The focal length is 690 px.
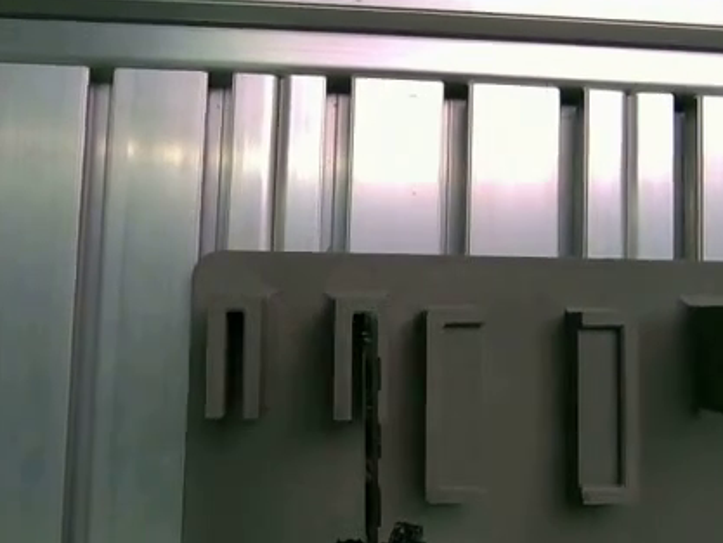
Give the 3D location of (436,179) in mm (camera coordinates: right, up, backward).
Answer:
(24, 30, -229)

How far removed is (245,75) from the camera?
22.6 cm

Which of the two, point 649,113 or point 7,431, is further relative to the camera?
point 649,113

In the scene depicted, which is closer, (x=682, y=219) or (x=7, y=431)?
(x=7, y=431)

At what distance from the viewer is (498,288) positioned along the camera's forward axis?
0.733 feet

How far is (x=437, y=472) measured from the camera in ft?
0.680

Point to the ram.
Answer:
(370, 441)

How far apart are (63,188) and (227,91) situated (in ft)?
0.205

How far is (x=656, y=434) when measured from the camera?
8.86 inches

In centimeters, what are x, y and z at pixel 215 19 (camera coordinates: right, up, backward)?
(-4.8, 8.4, -22.6)

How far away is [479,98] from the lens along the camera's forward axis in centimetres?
23.2

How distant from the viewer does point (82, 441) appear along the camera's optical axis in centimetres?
21.3

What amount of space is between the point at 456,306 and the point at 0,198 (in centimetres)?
15.1

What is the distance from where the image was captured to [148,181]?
0.221m

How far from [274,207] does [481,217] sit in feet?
0.224

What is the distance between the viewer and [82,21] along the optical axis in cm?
22.3

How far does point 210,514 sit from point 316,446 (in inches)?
1.55
